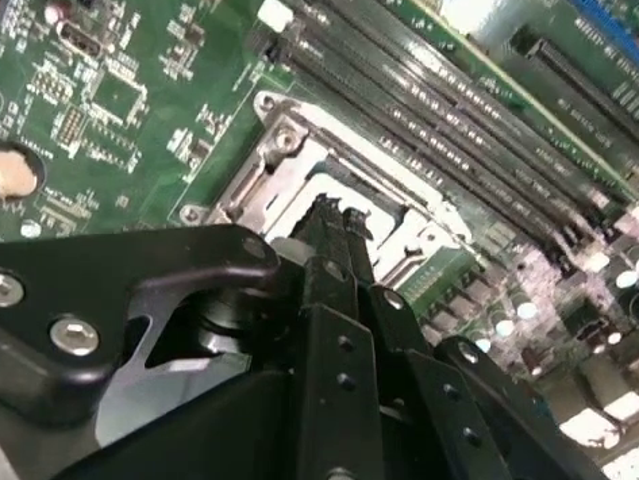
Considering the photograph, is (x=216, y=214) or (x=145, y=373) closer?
(x=145, y=373)

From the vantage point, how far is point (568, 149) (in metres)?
0.200

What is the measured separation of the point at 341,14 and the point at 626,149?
0.113 metres

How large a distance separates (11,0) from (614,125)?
206 millimetres

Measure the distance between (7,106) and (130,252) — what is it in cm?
14.1

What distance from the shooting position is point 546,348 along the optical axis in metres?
0.253

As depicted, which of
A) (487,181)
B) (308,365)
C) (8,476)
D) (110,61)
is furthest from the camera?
(487,181)

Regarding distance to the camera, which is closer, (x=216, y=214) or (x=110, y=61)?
(x=110, y=61)

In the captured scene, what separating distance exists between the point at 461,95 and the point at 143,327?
0.141 m

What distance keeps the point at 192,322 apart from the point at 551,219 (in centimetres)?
16.0

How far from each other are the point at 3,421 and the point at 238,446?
30mm

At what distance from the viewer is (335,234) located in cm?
14.3

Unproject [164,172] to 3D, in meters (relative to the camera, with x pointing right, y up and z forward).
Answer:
(-0.060, 0.026, 0.206)

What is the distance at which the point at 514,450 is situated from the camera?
100mm

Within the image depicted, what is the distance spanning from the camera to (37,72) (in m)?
0.186

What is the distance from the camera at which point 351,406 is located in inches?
3.04

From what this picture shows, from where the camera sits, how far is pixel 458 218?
0.216 m

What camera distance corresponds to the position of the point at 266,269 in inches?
4.22

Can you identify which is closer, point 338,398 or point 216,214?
point 338,398

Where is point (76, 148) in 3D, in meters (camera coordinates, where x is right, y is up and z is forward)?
(-0.092, 0.035, 0.200)

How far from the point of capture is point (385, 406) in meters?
0.097

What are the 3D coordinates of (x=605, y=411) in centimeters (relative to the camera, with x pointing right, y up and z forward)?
(12.6, -7.6, 23.8)

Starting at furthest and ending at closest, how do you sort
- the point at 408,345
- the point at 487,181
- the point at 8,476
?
the point at 487,181 > the point at 408,345 > the point at 8,476
